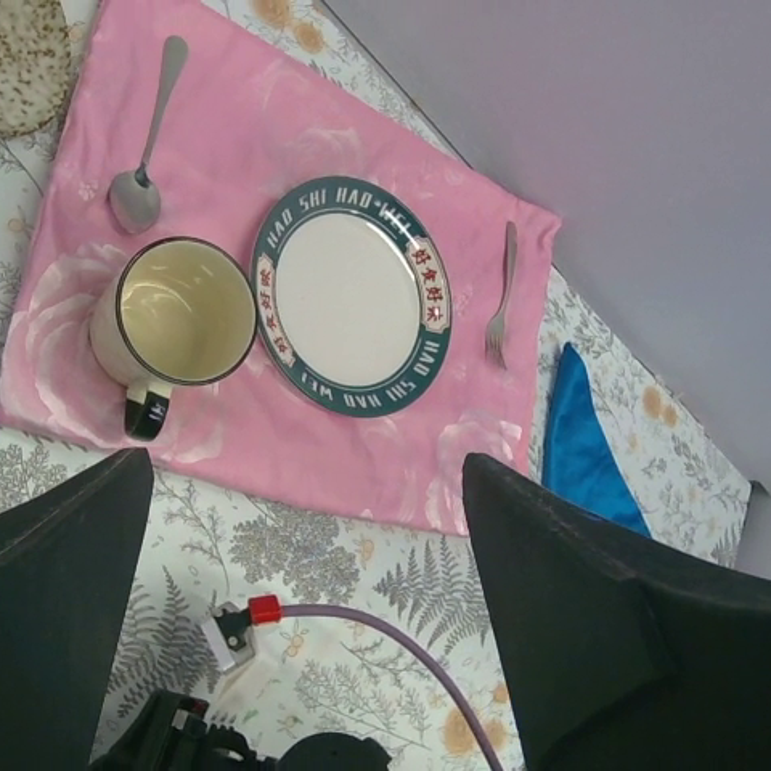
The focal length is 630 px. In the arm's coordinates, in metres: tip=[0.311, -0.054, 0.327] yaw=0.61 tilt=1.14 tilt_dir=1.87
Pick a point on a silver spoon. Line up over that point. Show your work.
Silver spoon: pixel (135, 201)
Spot straight below the gripper: (42, 484)
Offset right in the image ≈ 0.042 m
Offset up in the image ≈ 0.196 m
Image right, in the arm's axes = (cos(yaw), sin(yaw)) = (cos(0.61), sin(0.61)) = (0.820, 0.573)
Image up, in the arm's axes = (-sin(yaw), cos(yaw)) = (-0.573, 0.820)
Move = offset right × image right + offset up × image up = 0.042 × (0.820, 0.573) + 0.196 × (-0.573, 0.820) = (-0.078, 0.185) m
Goal = tip + move = (0.311, -0.054) + (-0.078, 0.185) = (0.233, 0.131) m
Distance to move = √((-0.078)² + 0.185²) = 0.201 m
Lined up to begin with (within 0.02 m)? 0.201 ≥ 0.02, so no
